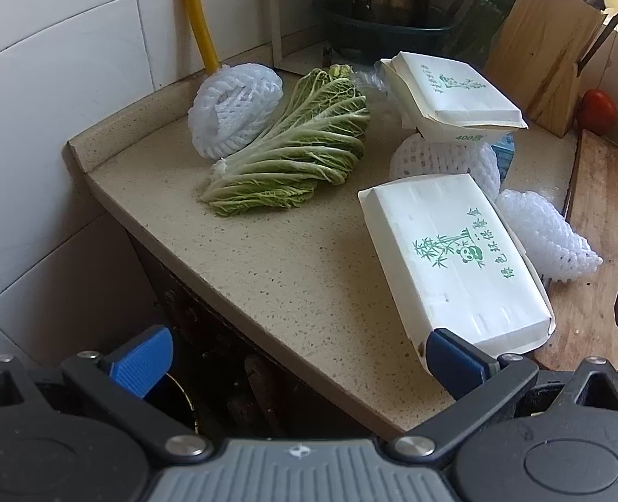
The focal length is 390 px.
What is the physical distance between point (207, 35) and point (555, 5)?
17.33 inches

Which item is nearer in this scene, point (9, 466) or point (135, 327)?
point (9, 466)

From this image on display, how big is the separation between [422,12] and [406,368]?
49.5 centimetres

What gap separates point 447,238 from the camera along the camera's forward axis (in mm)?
266

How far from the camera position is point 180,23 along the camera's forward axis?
15.23 inches

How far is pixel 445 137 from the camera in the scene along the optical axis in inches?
12.34

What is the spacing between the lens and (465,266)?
250mm

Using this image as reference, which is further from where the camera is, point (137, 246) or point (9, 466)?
point (137, 246)

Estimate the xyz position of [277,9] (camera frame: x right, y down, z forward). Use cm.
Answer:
(-4.2, -33.1, 45.6)

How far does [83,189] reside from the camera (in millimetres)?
405

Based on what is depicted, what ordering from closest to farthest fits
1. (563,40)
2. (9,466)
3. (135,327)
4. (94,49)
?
(9,466)
(94,49)
(563,40)
(135,327)

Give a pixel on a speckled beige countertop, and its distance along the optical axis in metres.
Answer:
(296, 274), 0.295 metres

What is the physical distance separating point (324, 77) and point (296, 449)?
370 millimetres

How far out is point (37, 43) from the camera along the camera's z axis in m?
0.267

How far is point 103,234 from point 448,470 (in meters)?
0.502

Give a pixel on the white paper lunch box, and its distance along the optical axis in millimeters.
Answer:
(453,264), 252 millimeters

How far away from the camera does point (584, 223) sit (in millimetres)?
310

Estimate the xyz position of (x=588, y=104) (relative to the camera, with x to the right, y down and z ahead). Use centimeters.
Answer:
(40.7, -20.8, 42.5)

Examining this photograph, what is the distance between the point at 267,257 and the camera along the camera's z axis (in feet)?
1.006
